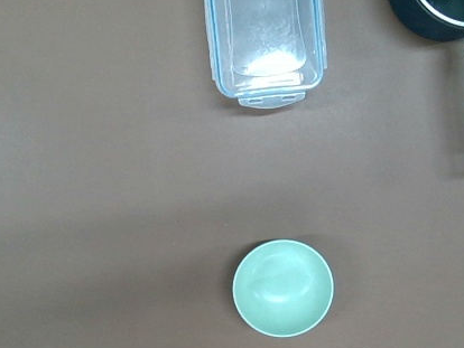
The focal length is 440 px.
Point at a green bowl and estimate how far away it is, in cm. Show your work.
Location: (282, 289)
Edge pixels: (233, 288), (333, 288)
Size in pixels = 333 - 233 = 100 px
Physical size ≈ 13.8 cm
Distance = focal length * physical size / size in pixels = 440 * 13.8 / 100 = 60.7 cm
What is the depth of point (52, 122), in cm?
60.0
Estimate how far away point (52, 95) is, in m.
0.596
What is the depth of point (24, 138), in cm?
60.3
